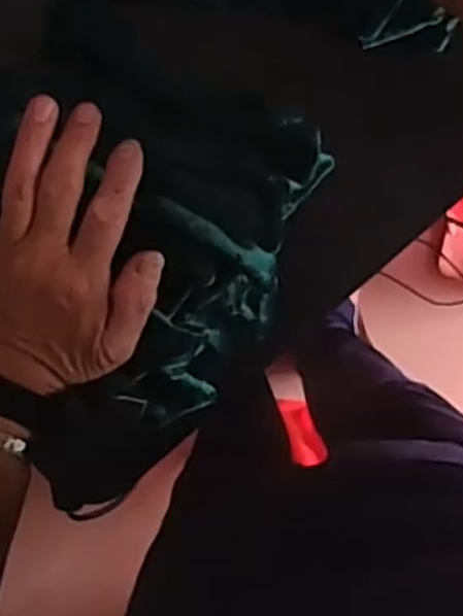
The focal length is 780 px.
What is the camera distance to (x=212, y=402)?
487mm

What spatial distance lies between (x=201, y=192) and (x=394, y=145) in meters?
0.14

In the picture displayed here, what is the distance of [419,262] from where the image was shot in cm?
122.7

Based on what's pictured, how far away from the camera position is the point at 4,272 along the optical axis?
393 millimetres

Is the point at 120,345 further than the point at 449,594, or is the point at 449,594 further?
the point at 120,345

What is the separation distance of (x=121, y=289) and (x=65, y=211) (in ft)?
0.16

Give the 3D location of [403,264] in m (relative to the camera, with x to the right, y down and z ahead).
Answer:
(0.267, -0.071, 1.234)

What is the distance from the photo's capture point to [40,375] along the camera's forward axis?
41.1 cm

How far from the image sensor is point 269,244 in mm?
437

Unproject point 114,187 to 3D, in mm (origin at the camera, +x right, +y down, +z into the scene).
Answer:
(-59, -61, 387)

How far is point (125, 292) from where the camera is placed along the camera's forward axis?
0.40m

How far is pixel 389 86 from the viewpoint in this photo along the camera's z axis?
472 mm

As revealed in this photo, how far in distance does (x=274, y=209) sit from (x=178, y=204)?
0.178ft

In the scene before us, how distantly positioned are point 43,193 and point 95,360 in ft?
0.30

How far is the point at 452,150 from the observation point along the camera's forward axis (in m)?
0.48

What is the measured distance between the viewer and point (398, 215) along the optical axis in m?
0.51

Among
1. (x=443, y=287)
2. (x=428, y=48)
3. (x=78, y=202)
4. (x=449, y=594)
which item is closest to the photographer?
(x=449, y=594)

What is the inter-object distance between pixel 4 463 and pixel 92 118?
19.0cm

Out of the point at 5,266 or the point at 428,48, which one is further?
the point at 428,48

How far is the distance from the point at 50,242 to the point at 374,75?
0.23 meters

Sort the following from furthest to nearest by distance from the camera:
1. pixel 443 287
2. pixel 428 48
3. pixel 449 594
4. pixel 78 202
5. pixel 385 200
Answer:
pixel 443 287, pixel 385 200, pixel 428 48, pixel 78 202, pixel 449 594

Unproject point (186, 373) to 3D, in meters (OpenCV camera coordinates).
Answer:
(-0.028, 0.039, 0.477)

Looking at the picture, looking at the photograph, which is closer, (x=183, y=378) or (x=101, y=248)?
(x=101, y=248)
